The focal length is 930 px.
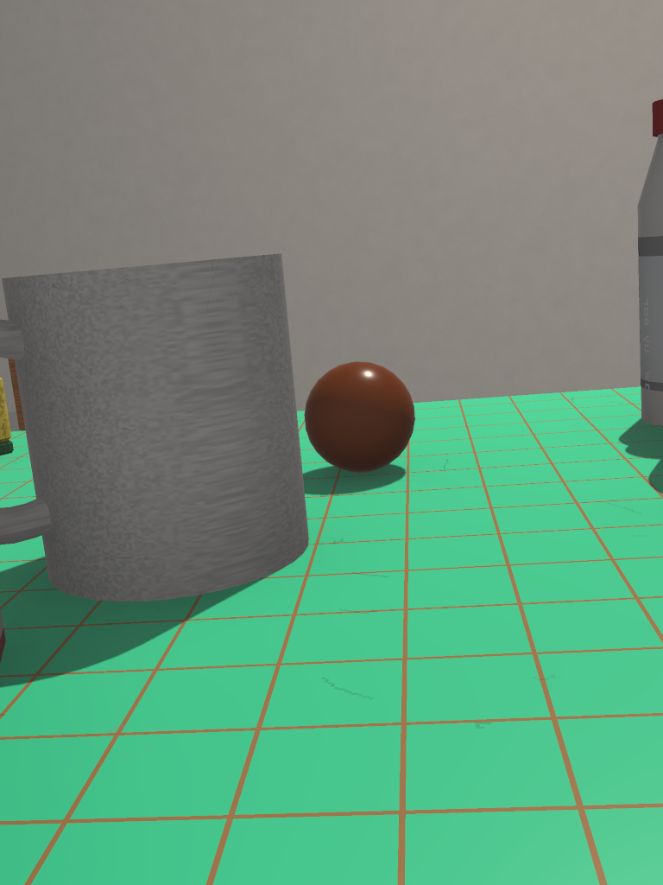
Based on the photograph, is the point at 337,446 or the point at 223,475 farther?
the point at 337,446

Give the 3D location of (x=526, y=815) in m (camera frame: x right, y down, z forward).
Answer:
(0.029, 0.056, 0.140)

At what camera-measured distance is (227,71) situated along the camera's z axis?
138.32 inches

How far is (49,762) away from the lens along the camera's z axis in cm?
16.7

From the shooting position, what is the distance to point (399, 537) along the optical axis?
0.28 m

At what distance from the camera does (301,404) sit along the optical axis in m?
3.73

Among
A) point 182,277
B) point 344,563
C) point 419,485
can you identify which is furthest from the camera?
point 419,485

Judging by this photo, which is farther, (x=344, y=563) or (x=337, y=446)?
(x=337, y=446)

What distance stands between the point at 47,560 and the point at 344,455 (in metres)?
0.12

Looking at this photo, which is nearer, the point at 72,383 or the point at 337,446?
the point at 72,383

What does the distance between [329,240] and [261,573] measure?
11.137 feet

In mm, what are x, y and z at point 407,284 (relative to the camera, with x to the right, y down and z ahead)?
(289, -596, 3504)

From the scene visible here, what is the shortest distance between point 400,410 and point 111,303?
142 millimetres

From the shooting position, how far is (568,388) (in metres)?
3.43

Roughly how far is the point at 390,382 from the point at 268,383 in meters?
0.10

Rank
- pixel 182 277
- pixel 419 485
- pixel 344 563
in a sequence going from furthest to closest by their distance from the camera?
pixel 419 485 → pixel 344 563 → pixel 182 277

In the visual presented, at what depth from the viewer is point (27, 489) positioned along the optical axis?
382mm

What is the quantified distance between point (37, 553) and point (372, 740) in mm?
164

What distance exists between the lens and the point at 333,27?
3372 mm

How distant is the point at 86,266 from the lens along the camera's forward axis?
12.644 feet

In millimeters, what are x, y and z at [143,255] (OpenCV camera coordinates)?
(-765, -761, 3773)

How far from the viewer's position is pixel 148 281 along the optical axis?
0.745 ft

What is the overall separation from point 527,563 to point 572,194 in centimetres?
326.2
